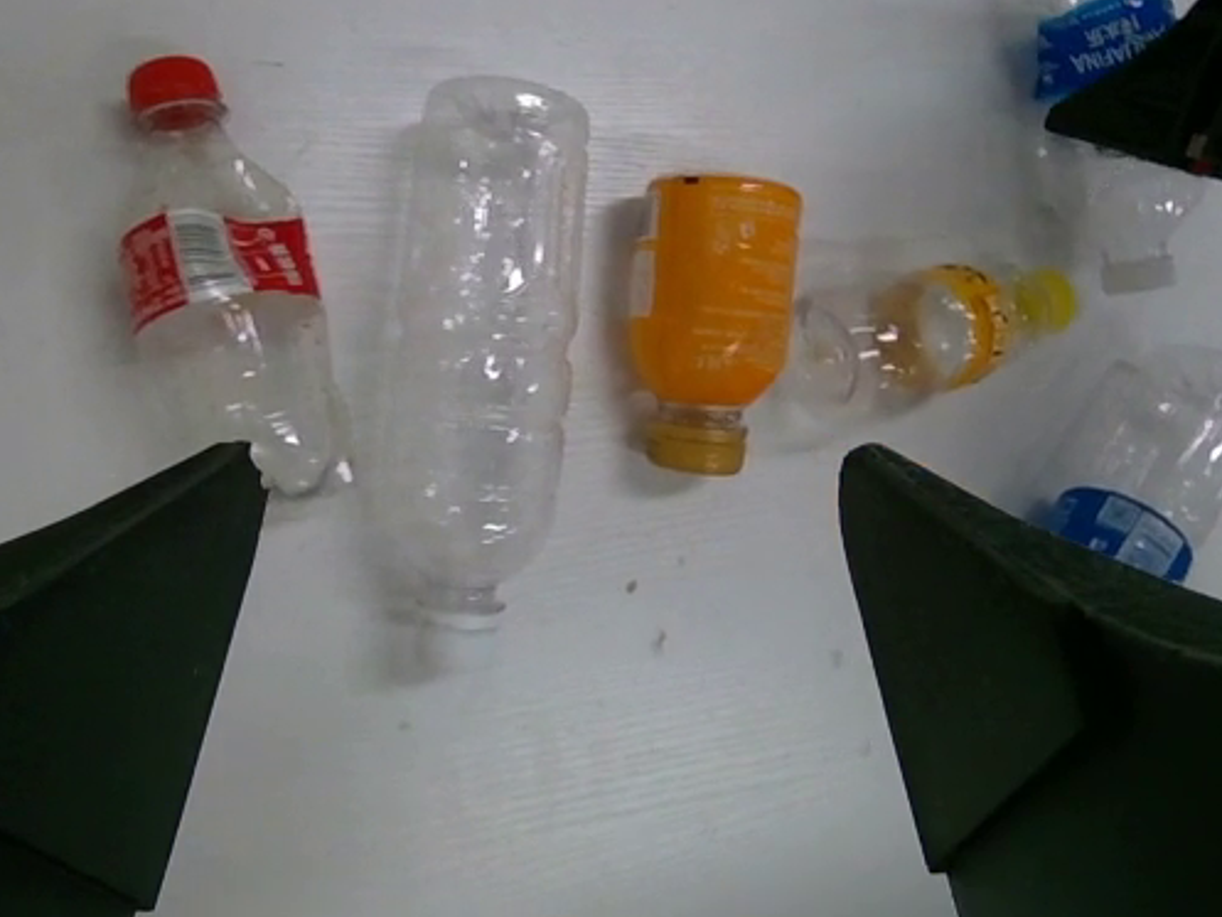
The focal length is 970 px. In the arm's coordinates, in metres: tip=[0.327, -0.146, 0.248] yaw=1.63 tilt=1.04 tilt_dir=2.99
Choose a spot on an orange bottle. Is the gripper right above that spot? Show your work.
Orange bottle: at (714, 310)
Where the gripper would land: (367, 464)
Gap right in the picture ~ 0.120 m
Gap up in the picture ~ 0.056 m
Picture right, in the arm's axes = (cos(yaw), sin(yaw)) = (cos(1.63), sin(1.63)) = (-0.059, 0.998)
Picture up, in the arm's axes = (-sin(yaw), cos(yaw)) = (-0.998, -0.059)
Move = gap right * picture right + gap up * picture up = 0.120 * (-0.059, 0.998) + 0.056 * (-0.998, -0.059) = (-0.063, 0.116) m
Goal = tip + move = (0.327, -0.146) + (-0.063, 0.116) = (0.264, -0.030) m
Distance to move = sqrt((-0.063)**2 + 0.116**2) = 0.132 m
Lined up (within 0.02 m)? 0.132 >= 0.02, so no
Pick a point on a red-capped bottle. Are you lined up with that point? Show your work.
Red-capped bottle: at (222, 310)
Where the gripper would land: (367, 464)
Gap right in the picture ~ -0.052 m
Gap up in the picture ~ 0.047 m
Picture right, in the arm's axes = (cos(yaw), sin(yaw)) = (cos(1.63), sin(1.63)) = (-0.059, 0.998)
Picture up, in the arm's axes = (-sin(yaw), cos(yaw)) = (-0.998, -0.059)
Move = gap right * picture right + gap up * picture up = -0.052 * (-0.059, 0.998) + 0.047 * (-0.998, -0.059) = (-0.044, -0.055) m
Goal = tip + move = (0.327, -0.146) + (-0.044, -0.055) = (0.283, -0.201) m
Distance to move = sqrt((-0.044)**2 + (-0.055)**2) = 0.070 m
Lined up (within 0.02 m)? 0.070 >= 0.02, so no
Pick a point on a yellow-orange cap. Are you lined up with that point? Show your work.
Yellow-orange cap: at (1051, 301)
Where the gripper would land: (367, 464)
Gap right in the picture ~ 0.305 m
Gap up in the picture ~ 0.072 m
Picture right, in the arm's axes = (cos(yaw), sin(yaw)) = (cos(1.63), sin(1.63)) = (-0.059, 0.998)
Picture up, in the arm's axes = (-sin(yaw), cos(yaw)) = (-0.998, -0.059)
Move = gap right * picture right + gap up * picture up = 0.305 * (-0.059, 0.998) + 0.072 * (-0.998, -0.059) = (-0.090, 0.300) m
Goal = tip + move = (0.327, -0.146) + (-0.090, 0.300) = (0.237, 0.154) m
Distance to move = sqrt((-0.090)**2 + 0.300**2) = 0.313 m
Lined up (within 0.02 m)? 0.313 >= 0.02, so no
